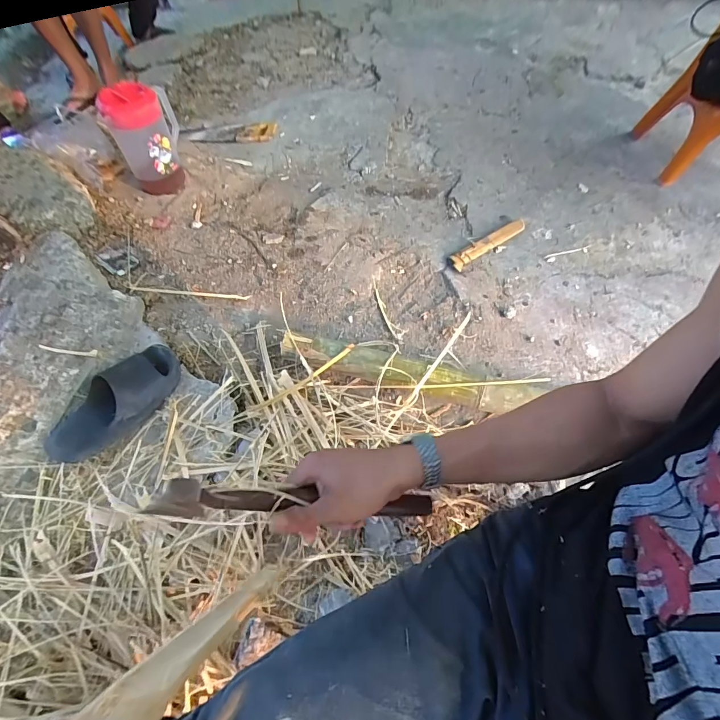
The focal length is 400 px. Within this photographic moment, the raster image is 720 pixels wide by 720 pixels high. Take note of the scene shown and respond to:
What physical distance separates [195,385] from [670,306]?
3.653 feet

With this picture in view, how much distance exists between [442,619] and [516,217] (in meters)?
1.073

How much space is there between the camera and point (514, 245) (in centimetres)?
108.1

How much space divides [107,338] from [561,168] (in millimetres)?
1383

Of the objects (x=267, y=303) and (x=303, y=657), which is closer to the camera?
(x=303, y=657)

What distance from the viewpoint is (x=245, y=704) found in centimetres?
39.0

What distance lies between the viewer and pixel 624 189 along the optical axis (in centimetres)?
119.9

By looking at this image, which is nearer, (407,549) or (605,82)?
(407,549)

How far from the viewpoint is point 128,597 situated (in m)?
0.653

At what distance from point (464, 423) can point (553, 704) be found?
53.1cm

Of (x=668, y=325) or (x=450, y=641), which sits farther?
(x=668, y=325)

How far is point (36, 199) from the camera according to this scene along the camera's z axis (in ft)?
3.716

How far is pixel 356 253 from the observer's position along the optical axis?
111.7 centimetres

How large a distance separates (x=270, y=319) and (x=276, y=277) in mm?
130

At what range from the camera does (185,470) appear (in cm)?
73.2

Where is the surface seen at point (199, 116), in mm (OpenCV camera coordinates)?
(-697, -1061, 1743)

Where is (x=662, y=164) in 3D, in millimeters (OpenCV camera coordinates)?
(953, -615, 1259)

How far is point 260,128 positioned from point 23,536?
1.585 meters

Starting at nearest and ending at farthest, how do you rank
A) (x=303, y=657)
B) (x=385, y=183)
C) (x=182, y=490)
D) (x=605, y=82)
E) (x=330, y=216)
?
(x=182, y=490), (x=303, y=657), (x=330, y=216), (x=385, y=183), (x=605, y=82)

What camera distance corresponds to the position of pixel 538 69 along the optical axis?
163.6 cm

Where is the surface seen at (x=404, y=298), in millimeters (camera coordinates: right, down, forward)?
(115, -159, 1033)

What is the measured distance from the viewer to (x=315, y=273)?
109.2 cm

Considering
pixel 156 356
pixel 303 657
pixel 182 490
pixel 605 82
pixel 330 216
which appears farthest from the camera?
pixel 605 82
